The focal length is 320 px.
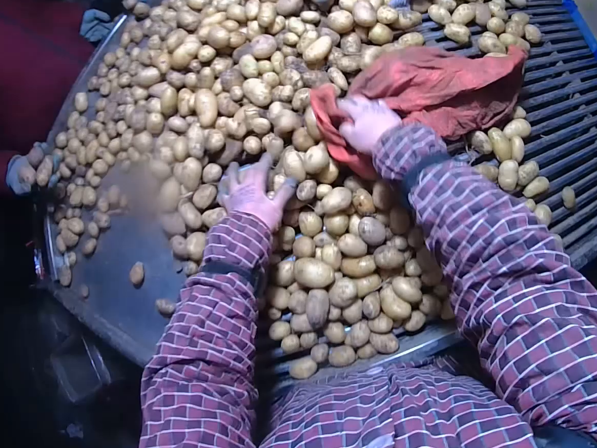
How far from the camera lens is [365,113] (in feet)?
1.396

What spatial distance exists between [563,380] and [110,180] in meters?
0.814

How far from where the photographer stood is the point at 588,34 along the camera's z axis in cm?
45.1

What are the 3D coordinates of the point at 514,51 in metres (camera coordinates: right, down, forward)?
(0.374, -0.306, 0.400)

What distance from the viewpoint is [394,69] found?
45.3 centimetres

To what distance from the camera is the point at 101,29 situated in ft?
2.451

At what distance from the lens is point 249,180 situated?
0.502 metres

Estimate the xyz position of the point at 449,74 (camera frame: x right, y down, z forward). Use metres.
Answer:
(0.240, -0.244, 0.428)

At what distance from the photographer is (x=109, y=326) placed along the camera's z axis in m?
0.603

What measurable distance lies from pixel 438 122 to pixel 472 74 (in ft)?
0.346

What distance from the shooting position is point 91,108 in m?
0.645

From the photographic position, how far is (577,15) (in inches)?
18.15

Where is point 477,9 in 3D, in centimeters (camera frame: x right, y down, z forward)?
(37.7, -47.2, 49.1)

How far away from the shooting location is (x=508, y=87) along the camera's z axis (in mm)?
450

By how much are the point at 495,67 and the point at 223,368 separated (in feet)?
1.953
